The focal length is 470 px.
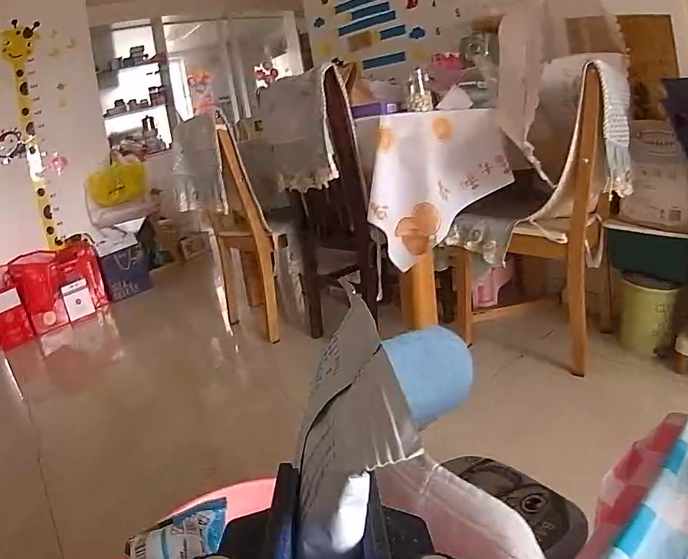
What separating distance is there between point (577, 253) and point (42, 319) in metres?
2.701

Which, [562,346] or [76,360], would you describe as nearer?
[562,346]

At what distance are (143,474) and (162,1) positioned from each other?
404.2cm

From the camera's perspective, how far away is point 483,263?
159.3cm

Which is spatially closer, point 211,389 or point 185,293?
point 211,389

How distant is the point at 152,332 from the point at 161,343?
0.626ft

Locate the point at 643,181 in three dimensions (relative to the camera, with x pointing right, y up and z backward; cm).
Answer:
(94.5, 35.0, -125.5)

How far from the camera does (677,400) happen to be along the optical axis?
1063 millimetres

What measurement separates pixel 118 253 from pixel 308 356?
1.737m

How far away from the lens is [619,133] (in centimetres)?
109.3

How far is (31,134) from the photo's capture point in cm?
249.9

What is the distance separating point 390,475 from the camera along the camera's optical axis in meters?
0.386

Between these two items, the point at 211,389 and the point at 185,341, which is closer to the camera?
the point at 211,389

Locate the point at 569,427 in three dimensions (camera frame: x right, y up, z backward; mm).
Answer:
(588, -359, -1067)

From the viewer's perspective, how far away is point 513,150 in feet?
4.015

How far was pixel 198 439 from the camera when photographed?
4.097ft

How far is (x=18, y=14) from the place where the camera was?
7.439ft
